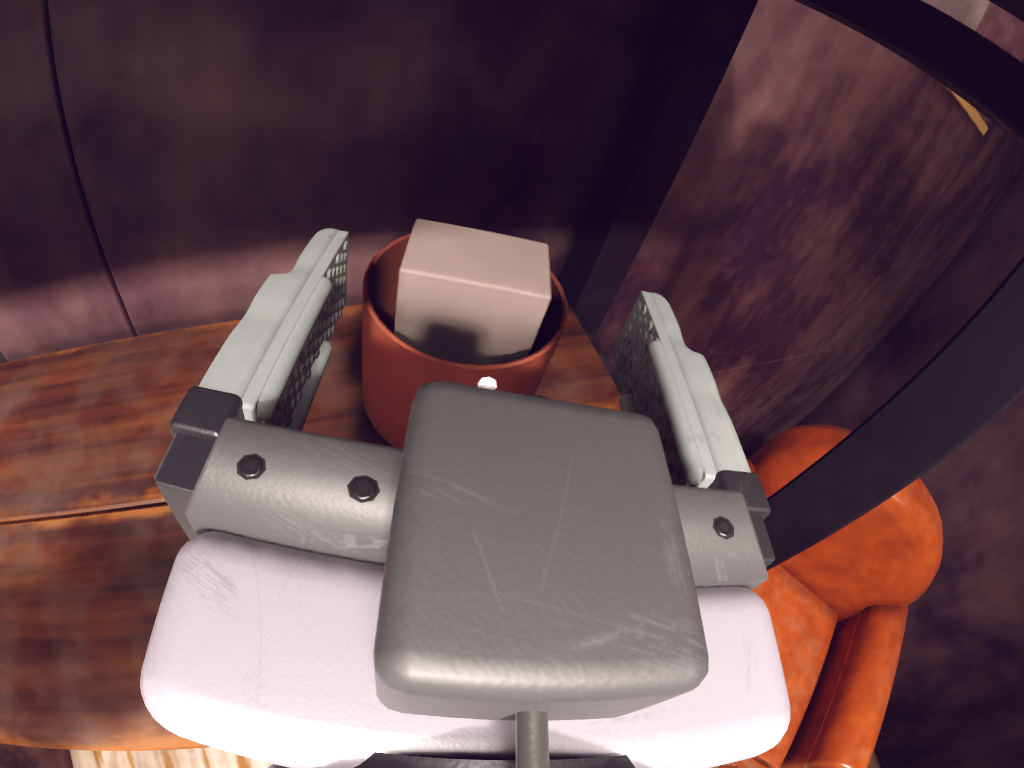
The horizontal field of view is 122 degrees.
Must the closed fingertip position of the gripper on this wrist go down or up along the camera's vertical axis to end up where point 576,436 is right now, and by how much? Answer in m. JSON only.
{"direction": "down", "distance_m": 0.036}

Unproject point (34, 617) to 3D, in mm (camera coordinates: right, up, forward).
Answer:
(-292, -143, 165)

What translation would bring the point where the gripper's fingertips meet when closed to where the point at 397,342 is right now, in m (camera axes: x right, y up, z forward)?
(-0.050, -0.009, 0.080)

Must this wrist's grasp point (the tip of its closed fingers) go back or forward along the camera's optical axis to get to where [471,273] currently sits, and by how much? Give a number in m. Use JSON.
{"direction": "forward", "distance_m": 0.088}

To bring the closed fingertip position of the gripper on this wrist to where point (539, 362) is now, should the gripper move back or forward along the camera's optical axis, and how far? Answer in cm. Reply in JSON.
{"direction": "forward", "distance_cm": 10.4}

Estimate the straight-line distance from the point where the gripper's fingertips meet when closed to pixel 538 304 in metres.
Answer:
0.10

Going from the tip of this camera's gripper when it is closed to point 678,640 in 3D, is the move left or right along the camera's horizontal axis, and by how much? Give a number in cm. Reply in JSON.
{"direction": "right", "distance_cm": 2.3}

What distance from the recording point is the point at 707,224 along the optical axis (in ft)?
1.55

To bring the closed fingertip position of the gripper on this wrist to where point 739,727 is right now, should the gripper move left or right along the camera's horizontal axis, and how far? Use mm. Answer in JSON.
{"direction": "right", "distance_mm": 39}

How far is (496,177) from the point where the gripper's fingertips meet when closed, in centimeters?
23.0

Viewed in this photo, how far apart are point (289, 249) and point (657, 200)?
0.943 ft

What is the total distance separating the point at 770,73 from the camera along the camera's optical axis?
32.5 centimetres

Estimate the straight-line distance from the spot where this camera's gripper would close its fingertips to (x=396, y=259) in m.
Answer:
0.16

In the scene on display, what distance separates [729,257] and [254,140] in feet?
1.69

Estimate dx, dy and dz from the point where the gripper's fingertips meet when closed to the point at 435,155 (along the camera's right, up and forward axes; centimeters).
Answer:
(-4.7, 13.2, 15.7)

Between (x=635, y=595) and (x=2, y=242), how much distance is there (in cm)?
42.6

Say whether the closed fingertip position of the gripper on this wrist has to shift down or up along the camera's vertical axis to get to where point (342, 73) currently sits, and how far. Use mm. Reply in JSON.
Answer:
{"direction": "up", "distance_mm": 159}

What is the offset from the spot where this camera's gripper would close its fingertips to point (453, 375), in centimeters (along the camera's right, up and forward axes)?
(-2.2, -2.5, 8.5)

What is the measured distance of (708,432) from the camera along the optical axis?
10.9 cm

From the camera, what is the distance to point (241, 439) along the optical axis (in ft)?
0.22
